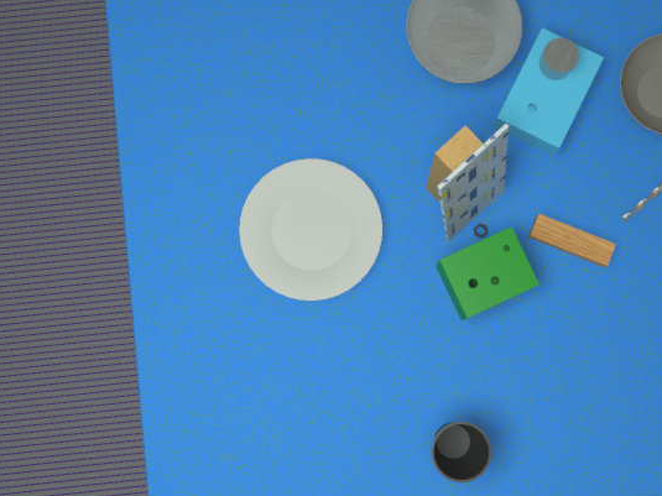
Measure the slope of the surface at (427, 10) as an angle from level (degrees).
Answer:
57
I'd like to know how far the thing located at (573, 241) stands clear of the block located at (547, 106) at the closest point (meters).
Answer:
0.08
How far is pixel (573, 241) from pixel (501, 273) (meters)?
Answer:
0.12
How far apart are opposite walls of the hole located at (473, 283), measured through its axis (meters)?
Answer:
0.01
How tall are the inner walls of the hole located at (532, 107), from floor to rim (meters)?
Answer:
0.01
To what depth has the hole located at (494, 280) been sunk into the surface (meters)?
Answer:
0.02
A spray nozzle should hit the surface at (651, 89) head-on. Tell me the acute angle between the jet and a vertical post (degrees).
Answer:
0
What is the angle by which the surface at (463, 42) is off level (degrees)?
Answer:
0
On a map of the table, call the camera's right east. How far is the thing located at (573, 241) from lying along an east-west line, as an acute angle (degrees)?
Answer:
22
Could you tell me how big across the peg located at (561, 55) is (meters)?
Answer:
0.04
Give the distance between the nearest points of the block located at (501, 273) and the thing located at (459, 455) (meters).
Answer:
0.12
